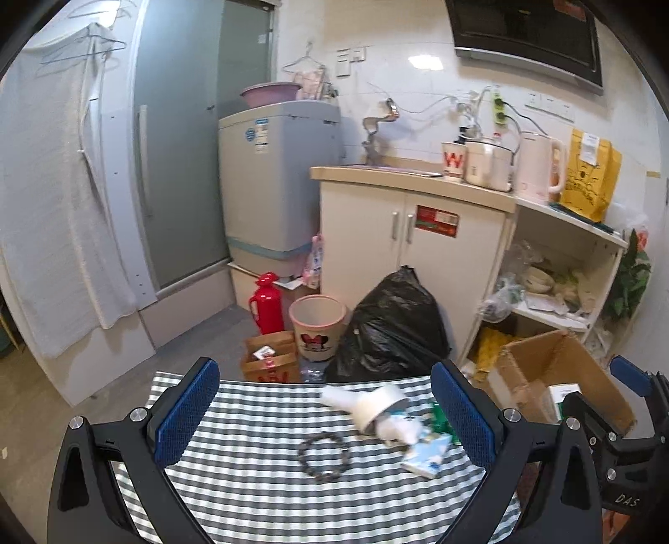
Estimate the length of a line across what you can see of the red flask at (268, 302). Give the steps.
Actual size ≈ 14.6 cm
Edges: (248, 305), (281, 301)
Size in pixels = sqrt((281 - 248)^2 + (305 - 301)^2) = 33 px
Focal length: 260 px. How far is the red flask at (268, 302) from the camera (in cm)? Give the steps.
Distance from the camera = focal length * actual size / size in pixels = 260 * 14.6 / 33 = 115.0 cm
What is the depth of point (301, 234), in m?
1.102
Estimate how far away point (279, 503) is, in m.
0.231
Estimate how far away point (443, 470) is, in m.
0.259
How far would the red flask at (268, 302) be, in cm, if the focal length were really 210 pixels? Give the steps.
Distance from the camera = focal length * actual size / size in pixels = 210 * 14.6 / 33 = 92.9 cm
